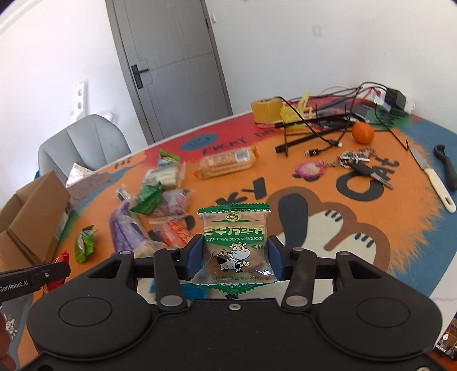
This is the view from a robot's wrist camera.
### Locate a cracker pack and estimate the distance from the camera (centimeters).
x=227, y=163, 32.5 cm

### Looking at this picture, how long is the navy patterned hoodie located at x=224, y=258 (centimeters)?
no navy patterned hoodie in view

